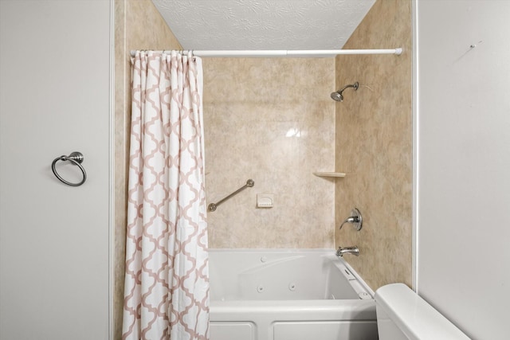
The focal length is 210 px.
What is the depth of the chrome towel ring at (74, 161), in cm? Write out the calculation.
Opposite edges: (51, 169), (85, 169)
True span ≈ 14.4 cm
Apparent span = 85 - 51 = 34 px
Distance from the camera = focal length · true span / apparent span = 210 · 14.4 / 34 = 88.9 cm
